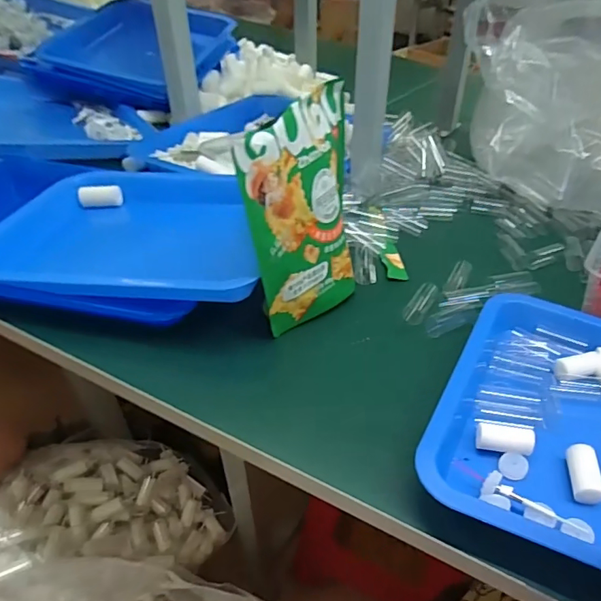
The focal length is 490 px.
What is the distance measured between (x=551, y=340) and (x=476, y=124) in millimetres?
383

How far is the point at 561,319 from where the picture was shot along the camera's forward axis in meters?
0.43

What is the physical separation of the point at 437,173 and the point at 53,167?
1.627 ft

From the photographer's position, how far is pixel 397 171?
0.69 m

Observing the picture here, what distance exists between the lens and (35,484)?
734 mm

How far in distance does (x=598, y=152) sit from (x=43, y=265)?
2.054 feet

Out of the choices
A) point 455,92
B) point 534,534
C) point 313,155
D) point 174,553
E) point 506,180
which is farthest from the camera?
point 455,92

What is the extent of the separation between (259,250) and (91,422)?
0.68 metres

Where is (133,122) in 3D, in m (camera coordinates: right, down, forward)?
(-0.235, -0.248, 0.837)

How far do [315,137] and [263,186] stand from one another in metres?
0.07

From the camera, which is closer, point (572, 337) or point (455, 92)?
point (572, 337)

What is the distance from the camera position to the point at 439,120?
0.93m

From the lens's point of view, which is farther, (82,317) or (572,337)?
(82,317)

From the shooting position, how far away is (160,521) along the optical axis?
29.14 inches

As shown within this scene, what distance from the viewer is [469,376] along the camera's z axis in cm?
36.7

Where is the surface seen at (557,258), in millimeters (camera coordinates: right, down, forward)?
(312, -48, 564)

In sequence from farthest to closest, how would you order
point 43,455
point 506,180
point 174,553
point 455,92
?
point 455,92, point 43,455, point 174,553, point 506,180

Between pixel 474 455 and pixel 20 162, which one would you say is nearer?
pixel 474 455

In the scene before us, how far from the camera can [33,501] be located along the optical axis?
71.3cm

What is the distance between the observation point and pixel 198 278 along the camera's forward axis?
0.69 m

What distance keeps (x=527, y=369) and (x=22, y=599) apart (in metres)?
0.67

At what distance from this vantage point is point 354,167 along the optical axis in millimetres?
688

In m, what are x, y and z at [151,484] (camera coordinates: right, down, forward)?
(-0.228, 0.293, 0.762)
